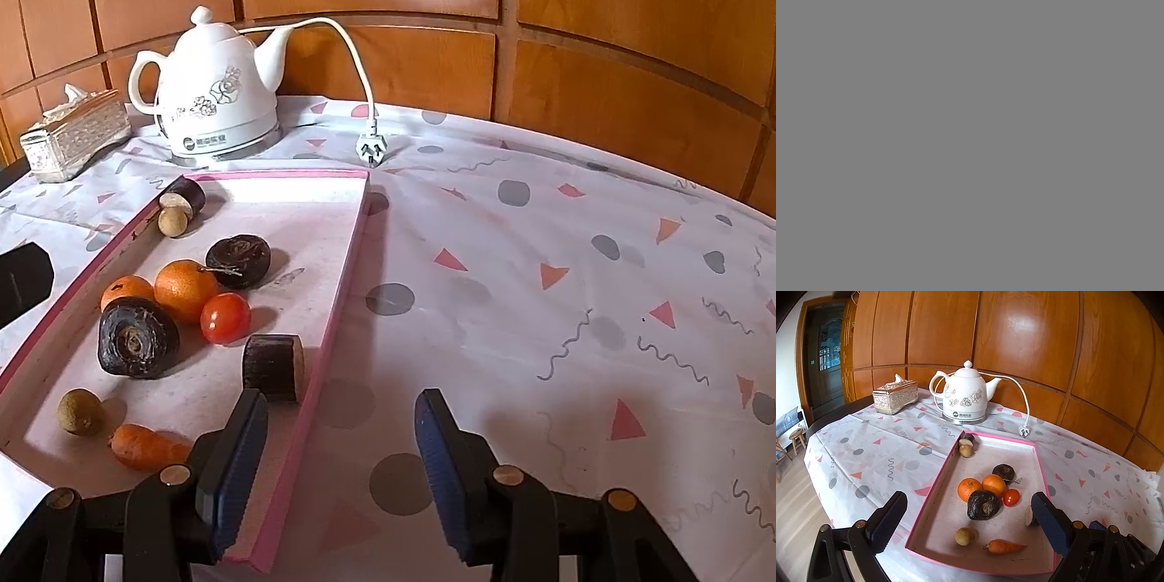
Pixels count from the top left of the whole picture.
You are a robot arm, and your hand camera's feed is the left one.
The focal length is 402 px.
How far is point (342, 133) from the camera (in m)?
0.498
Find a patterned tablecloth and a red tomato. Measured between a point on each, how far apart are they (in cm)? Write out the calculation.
Patterned tablecloth: at (610, 325), depth ~ 23.6 cm
Red tomato: at (225, 319), depth ~ 21.8 cm
Offset in the image plane ~ 25.4 cm
Depth offset = 23.6 - 21.8 = 1.8 cm
Distance = sqrt(offset in the image plane**2 + depth offset**2) = sqrt(25.4**2 + 1.8**2) = 25.5 cm
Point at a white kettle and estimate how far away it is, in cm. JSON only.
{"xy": [219, 97], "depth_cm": 40.7}
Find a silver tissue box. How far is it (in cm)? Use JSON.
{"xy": [79, 136], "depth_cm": 50.3}
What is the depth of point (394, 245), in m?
0.299
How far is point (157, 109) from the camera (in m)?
0.460
